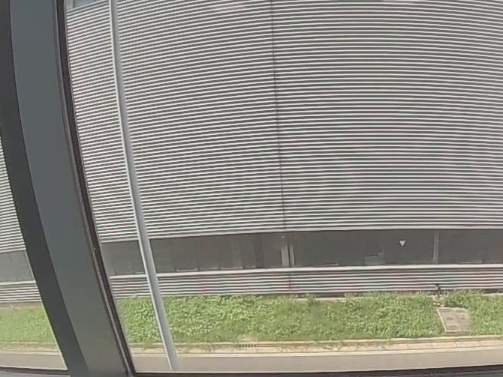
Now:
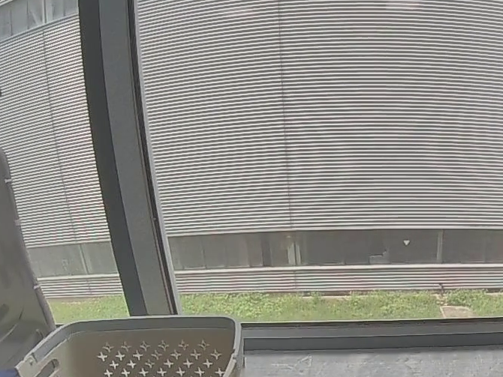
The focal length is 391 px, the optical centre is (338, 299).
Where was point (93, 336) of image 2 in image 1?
out of view
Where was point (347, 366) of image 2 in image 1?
out of view
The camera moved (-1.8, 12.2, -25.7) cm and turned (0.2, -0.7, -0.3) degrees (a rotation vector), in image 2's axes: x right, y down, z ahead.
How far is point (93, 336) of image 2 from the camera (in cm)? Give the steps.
Match in image 1: out of view, so can't triangulate
Depth: about 67.7 cm
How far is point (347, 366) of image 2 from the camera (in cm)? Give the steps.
Match in image 1: out of view, so can't triangulate
Depth: about 113.9 cm
